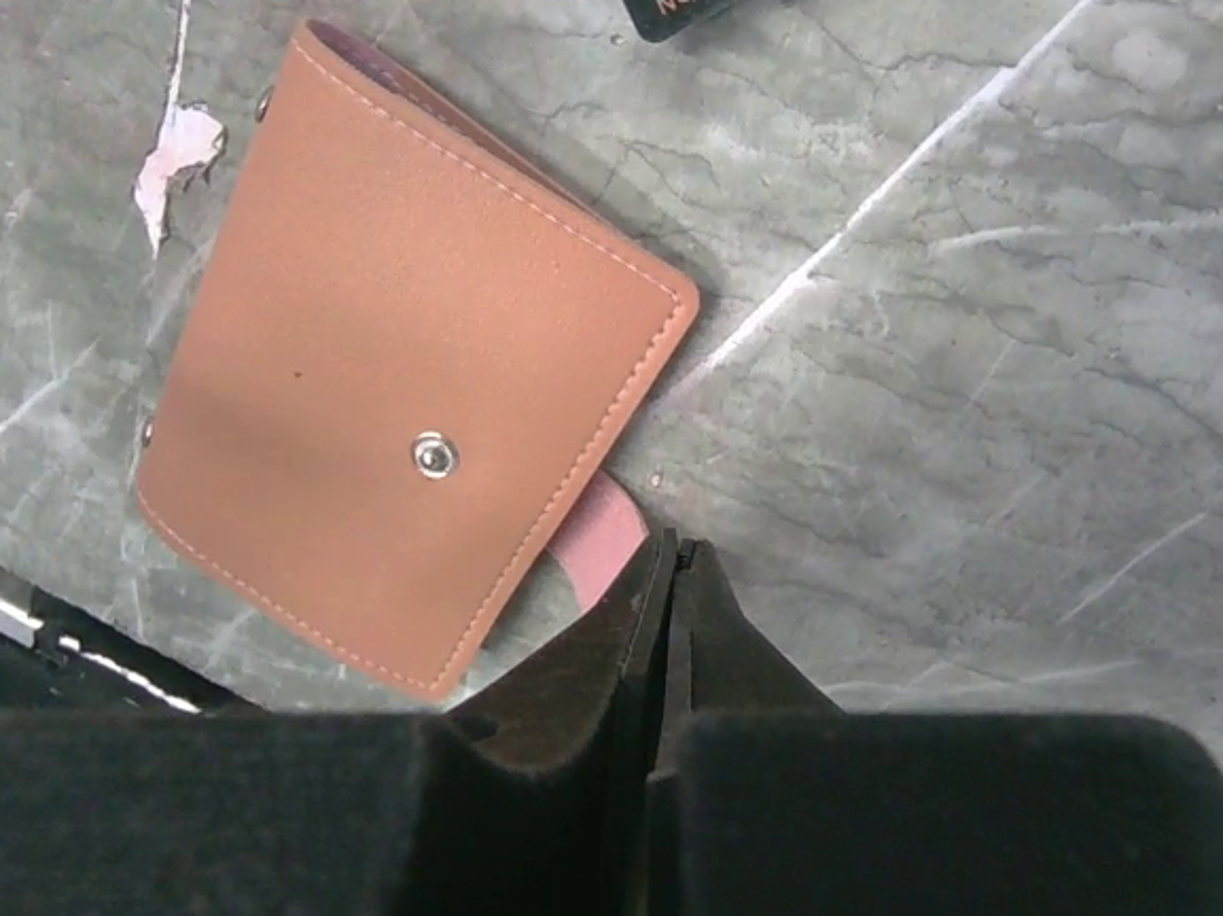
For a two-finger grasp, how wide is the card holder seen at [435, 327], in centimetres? 7.6
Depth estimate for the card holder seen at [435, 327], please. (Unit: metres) 0.156
